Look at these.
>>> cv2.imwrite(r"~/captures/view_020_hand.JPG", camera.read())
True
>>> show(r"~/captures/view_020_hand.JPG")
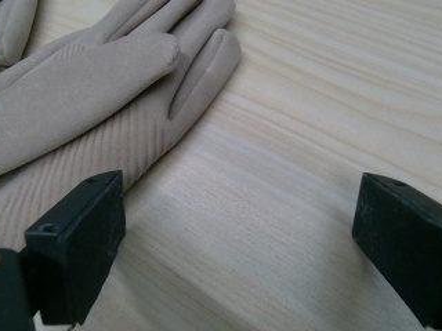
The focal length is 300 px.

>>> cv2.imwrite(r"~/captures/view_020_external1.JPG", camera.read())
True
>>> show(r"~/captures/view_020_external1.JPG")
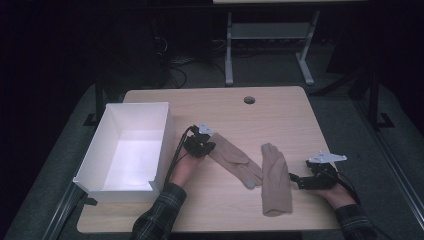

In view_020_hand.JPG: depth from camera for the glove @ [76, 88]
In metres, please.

Close to 0.098 meters.

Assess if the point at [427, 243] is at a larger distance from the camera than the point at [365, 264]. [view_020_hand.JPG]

no

